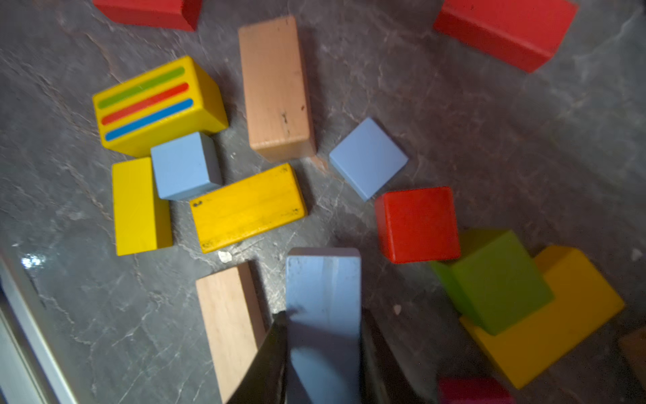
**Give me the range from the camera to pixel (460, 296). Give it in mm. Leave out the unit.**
101

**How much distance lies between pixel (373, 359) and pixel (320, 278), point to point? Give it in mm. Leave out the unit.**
28

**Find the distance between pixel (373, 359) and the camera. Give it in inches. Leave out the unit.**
2.7

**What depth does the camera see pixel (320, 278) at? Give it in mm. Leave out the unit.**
83

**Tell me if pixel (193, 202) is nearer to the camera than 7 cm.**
no

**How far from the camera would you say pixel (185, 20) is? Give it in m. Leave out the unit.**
0.141

